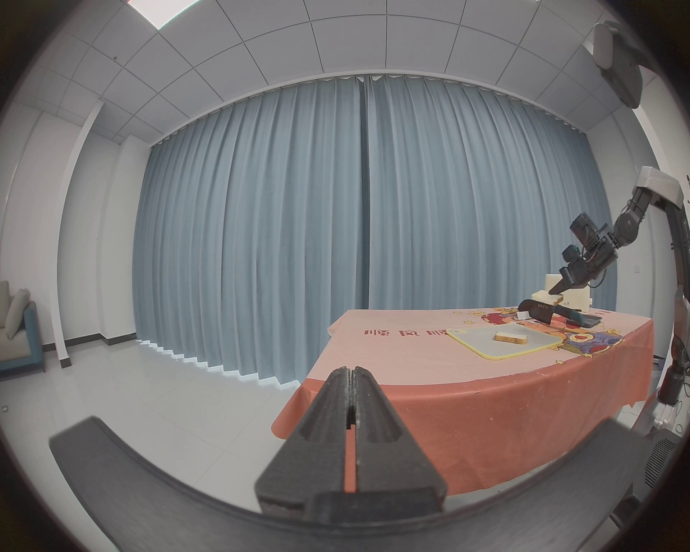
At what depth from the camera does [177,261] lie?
1461mm

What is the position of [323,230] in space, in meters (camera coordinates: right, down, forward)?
(-0.147, -0.310, 1.311)

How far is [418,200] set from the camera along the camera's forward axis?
126.0cm

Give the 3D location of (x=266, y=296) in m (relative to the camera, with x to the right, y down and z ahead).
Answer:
(-0.596, 0.170, 1.379)

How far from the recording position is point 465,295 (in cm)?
120.5

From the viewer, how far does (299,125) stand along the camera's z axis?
1366 millimetres

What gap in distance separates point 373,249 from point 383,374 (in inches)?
40.95

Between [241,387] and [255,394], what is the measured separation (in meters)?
0.158

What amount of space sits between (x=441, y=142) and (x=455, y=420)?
177.2cm

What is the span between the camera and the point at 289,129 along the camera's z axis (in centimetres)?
134.7

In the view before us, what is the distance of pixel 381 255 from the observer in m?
1.265

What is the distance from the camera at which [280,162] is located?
4.438 ft

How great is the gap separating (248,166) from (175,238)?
103.3 cm

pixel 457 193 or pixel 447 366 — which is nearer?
pixel 447 366

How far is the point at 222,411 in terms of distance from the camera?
0.882 m

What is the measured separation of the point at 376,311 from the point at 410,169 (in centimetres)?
112.9

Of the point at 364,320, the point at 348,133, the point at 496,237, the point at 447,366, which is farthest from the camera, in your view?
the point at 348,133

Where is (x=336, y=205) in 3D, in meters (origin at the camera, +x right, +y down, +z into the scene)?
(-0.056, -0.491, 1.295)

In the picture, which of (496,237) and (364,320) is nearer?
(364,320)

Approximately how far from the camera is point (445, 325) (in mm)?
512

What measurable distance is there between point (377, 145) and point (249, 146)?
1.130m

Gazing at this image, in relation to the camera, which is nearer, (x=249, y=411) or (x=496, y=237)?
(x=249, y=411)

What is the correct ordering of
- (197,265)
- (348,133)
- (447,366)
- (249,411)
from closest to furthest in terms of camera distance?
(447,366) → (249,411) → (348,133) → (197,265)
